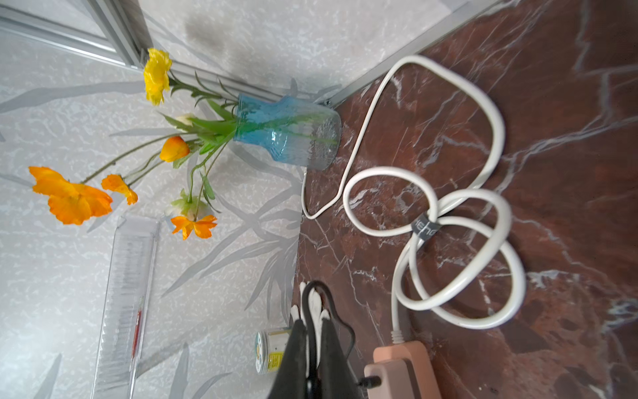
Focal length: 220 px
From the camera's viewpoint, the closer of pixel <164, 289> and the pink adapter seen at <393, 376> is the pink adapter seen at <393, 376>.
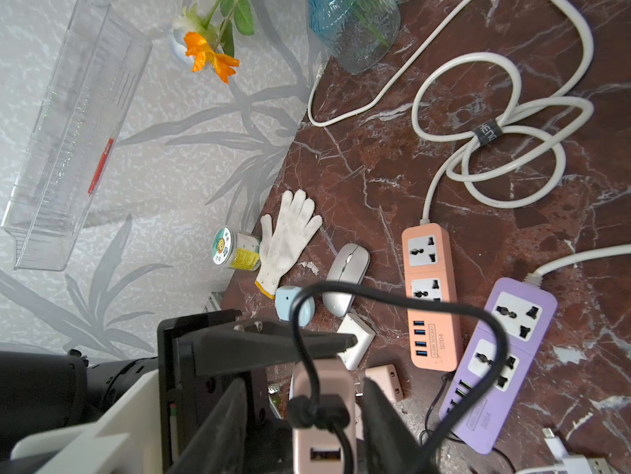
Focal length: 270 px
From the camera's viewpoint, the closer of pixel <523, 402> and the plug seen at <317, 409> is the plug seen at <317, 409>.
